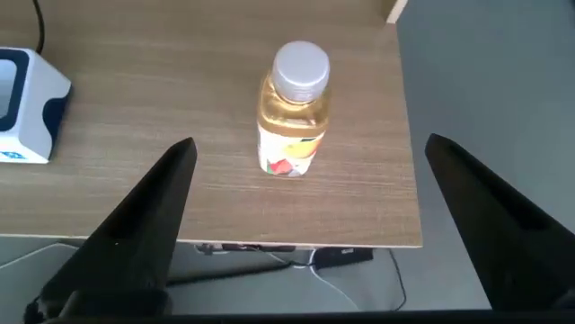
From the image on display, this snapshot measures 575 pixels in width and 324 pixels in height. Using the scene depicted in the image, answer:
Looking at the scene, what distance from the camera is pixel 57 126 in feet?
1.108

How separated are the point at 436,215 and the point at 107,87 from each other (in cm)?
111.5

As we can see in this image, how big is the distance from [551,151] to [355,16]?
4.177 feet

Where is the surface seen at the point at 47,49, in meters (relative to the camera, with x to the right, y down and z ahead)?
(-0.305, -0.139, 0.372)

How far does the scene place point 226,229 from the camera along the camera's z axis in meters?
0.324

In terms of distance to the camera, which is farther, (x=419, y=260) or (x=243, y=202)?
(x=419, y=260)

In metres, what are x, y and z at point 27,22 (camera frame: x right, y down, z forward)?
(-0.337, -0.177, 0.380)

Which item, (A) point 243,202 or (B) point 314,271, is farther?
(B) point 314,271

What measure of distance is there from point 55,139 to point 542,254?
0.424 meters

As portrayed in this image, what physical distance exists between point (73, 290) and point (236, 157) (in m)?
0.291

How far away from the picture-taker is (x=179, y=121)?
14.04 inches

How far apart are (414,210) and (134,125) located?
353 millimetres

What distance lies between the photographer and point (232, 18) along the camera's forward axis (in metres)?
0.409

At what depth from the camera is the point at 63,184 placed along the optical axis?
322 mm

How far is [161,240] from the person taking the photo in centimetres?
8.4

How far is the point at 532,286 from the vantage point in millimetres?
68

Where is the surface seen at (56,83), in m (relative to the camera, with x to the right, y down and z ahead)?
(-0.264, -0.086, 0.335)

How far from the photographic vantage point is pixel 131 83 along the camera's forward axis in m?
0.367

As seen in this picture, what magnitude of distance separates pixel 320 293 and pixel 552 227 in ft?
3.325

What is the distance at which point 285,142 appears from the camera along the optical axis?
243mm

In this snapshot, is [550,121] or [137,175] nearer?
[137,175]
